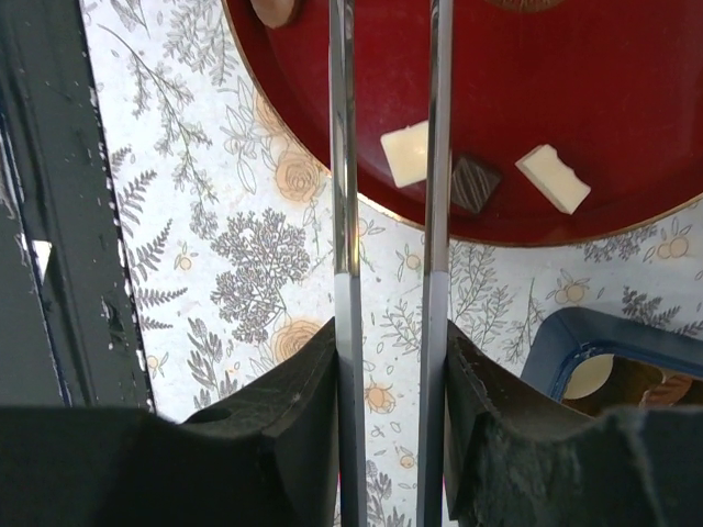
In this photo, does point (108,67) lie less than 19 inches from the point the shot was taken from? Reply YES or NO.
YES
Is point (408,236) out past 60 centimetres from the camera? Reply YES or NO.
NO
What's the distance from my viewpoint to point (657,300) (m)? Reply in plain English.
The camera sees point (657,300) at a depth of 0.250 metres.
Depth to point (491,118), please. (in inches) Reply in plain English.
The camera sees point (491,118) at a depth of 9.6 inches.
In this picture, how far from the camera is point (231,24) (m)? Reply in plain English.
Along the camera's viewing axis, point (231,24) is 0.237 metres out.
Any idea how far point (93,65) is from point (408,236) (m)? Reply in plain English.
The Euclidean distance from point (93,65) to point (408,236) measures 0.204 metres.
